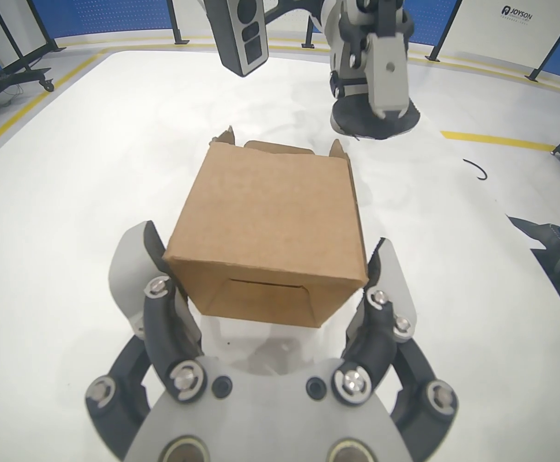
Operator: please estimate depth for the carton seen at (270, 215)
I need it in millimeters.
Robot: Around 99 mm.
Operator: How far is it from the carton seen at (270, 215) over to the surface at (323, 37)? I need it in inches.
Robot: Around 124.5 in.
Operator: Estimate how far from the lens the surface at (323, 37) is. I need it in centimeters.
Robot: Around 237.4 cm.
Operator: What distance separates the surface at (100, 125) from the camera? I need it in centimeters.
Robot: Around 26.6 cm.
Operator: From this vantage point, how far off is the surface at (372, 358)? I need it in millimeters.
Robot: Around 66 mm.
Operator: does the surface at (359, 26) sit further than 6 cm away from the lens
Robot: Yep.
